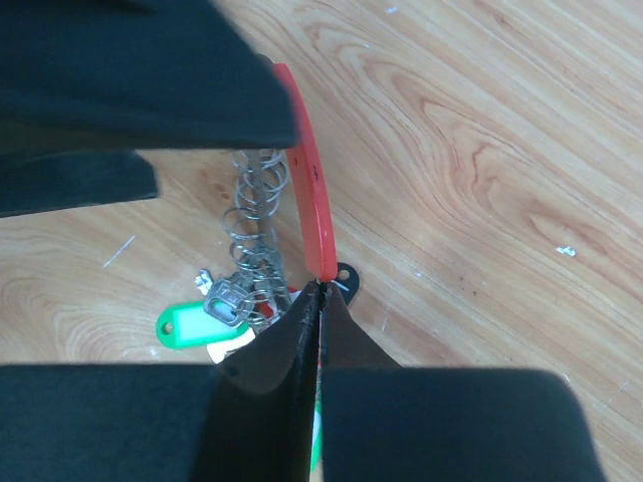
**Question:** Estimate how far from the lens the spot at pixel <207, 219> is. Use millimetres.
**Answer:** 231 millimetres

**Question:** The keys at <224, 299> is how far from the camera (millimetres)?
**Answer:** 221 millimetres

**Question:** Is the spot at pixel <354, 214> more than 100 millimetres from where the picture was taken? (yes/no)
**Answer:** Yes

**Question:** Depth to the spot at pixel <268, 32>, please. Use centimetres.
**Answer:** 24.1 centimetres

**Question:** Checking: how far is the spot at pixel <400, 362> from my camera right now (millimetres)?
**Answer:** 222 millimetres

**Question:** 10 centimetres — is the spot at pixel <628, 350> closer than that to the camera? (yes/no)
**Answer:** No

